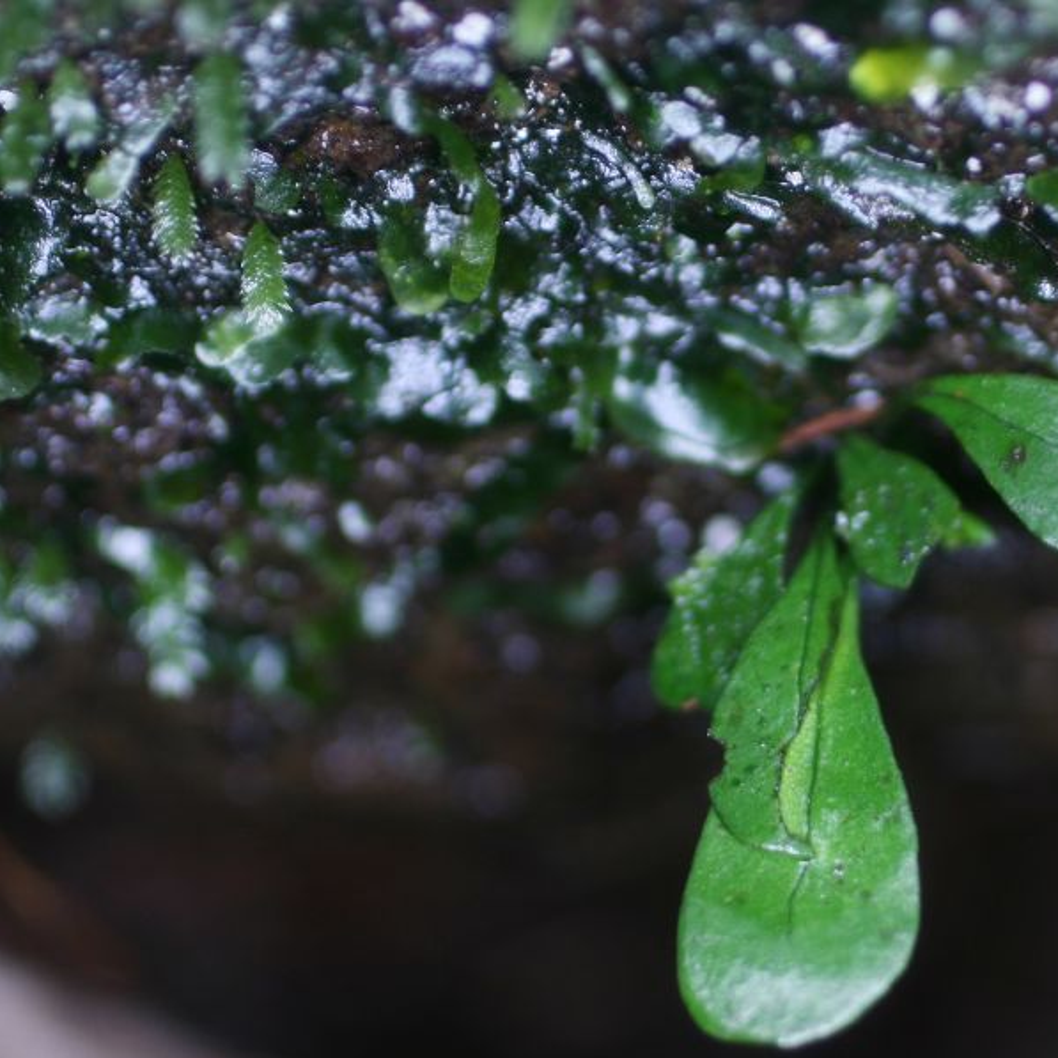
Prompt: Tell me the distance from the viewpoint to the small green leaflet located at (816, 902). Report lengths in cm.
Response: 8.8 cm

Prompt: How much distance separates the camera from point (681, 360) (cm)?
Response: 10.0 cm

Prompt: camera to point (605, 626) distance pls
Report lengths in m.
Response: 0.130 m

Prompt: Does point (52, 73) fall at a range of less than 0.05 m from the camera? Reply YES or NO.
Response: NO

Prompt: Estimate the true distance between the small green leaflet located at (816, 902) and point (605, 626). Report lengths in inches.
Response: 1.8 in

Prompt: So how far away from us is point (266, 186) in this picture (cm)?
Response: 9.1 cm

